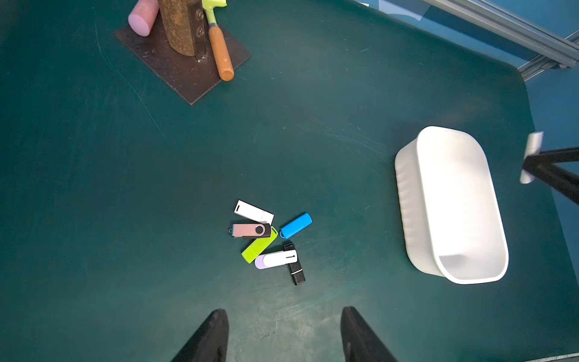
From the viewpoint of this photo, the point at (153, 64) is 0.296m away.
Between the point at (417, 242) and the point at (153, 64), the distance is 0.477m.
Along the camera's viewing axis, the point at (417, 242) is 0.325m out.
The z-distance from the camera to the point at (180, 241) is 0.264m.
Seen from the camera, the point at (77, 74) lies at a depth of 0.269m.
